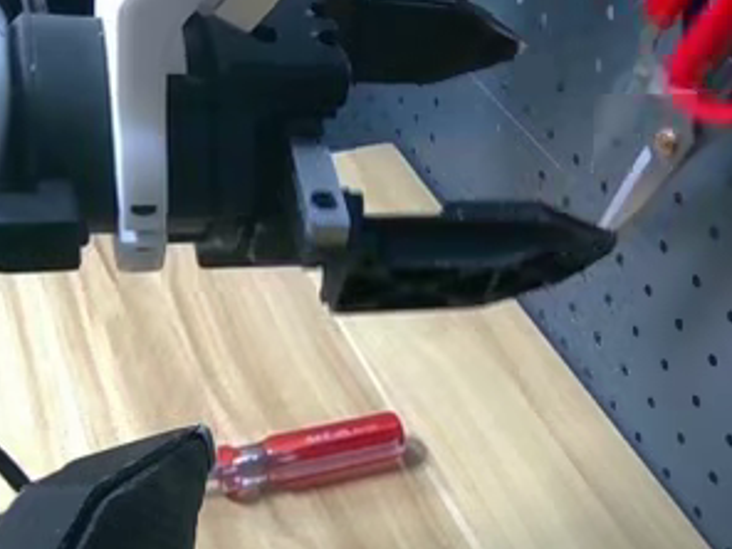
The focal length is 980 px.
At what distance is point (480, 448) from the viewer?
444 mm

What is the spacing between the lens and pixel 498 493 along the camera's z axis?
424 mm

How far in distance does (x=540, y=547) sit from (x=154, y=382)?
0.643 ft

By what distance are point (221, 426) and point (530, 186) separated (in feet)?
0.62

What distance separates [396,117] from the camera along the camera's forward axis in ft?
2.04

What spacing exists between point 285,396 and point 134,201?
0.26 metres

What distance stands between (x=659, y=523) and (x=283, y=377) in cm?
18.9

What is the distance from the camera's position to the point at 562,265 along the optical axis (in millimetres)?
246

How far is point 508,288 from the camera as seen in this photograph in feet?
0.81

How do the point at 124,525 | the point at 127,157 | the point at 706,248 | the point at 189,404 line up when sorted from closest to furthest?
the point at 124,525 → the point at 127,157 → the point at 706,248 → the point at 189,404

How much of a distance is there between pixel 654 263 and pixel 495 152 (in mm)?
133

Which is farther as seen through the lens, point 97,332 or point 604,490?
point 97,332

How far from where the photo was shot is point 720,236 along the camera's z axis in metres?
0.36

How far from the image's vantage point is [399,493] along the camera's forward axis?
16.60 inches

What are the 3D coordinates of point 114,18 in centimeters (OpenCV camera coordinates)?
(-4.7, -4.8, 19.6)

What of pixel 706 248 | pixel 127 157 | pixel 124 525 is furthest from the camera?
pixel 706 248

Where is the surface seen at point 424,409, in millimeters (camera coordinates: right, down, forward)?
(28, 65, 463)

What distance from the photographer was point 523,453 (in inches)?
17.45

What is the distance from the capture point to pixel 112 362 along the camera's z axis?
0.48 m

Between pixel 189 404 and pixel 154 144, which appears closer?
pixel 154 144

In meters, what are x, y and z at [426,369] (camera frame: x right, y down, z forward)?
(0.031, 0.048, 0.485)

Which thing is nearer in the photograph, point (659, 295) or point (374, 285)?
point (374, 285)

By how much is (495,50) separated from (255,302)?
0.865ft
